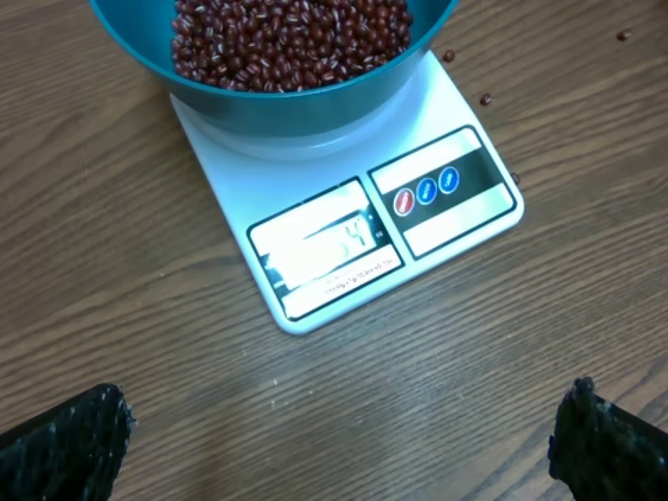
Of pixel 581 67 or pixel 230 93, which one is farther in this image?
pixel 581 67

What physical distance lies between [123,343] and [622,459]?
23.7cm

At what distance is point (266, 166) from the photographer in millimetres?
250

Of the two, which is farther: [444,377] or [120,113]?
[120,113]

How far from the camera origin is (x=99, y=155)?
0.917 ft

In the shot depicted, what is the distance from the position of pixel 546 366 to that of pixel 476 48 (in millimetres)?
207

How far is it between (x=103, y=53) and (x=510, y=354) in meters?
0.315

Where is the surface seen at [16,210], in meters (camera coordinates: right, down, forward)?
(-0.187, -0.023, 0.270)

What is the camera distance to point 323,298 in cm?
23.4

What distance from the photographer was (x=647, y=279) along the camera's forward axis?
250 mm

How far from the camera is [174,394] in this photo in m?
0.238

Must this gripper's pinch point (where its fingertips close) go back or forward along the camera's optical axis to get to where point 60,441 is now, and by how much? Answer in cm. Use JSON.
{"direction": "back", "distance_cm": 1.9}

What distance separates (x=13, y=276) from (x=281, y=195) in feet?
0.523

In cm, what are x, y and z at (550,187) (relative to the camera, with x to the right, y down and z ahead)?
(13.1, -3.8, 26.7)

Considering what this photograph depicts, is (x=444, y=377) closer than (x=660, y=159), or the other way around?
(x=444, y=377)

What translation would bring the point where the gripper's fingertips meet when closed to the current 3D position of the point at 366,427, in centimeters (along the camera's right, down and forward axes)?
(1.5, 5.7, 13.6)

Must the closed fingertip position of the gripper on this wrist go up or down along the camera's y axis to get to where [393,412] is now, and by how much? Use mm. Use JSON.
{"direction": "down", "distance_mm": 50}

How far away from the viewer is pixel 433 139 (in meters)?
0.253

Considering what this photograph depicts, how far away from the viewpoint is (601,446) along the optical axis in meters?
0.080

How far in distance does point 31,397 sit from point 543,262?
0.287 m

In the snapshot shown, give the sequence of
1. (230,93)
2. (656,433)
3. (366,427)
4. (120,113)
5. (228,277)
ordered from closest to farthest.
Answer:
(656,433)
(230,93)
(366,427)
(228,277)
(120,113)

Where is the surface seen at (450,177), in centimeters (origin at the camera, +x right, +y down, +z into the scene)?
(6.5, -4.1, 24.9)

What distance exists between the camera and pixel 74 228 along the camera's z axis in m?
0.266

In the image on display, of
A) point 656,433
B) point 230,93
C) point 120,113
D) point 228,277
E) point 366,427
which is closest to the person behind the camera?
point 656,433

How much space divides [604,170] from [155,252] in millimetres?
272

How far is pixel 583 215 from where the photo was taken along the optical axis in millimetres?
262

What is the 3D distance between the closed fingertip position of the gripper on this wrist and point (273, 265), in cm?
14.9
